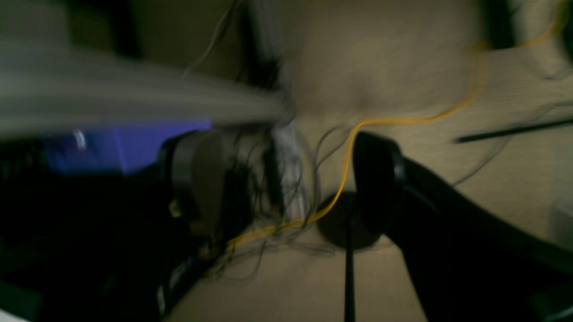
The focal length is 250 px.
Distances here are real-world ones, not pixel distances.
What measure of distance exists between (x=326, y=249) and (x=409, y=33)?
0.686 m

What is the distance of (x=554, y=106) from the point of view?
23.49 inches

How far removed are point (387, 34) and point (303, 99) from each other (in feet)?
0.932

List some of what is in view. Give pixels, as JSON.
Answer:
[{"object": "yellow cable", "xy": [349, 152]}]

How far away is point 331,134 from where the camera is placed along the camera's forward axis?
0.753 metres

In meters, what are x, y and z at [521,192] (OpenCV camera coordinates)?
(0.634, 0.083, 0.655)

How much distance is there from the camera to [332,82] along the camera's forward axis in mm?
719

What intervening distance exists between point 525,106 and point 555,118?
0.247 ft

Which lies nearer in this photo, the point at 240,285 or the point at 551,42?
the point at 551,42

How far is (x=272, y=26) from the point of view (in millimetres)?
725

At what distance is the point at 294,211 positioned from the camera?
82.5 centimetres

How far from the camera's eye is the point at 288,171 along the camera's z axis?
0.790m

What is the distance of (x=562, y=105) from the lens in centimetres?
59.2

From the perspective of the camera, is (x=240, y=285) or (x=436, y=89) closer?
(x=436, y=89)

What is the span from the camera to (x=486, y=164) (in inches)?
26.19

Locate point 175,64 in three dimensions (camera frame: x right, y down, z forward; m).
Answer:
(-0.372, -0.325, 0.817)

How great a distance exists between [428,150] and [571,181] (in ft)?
1.158
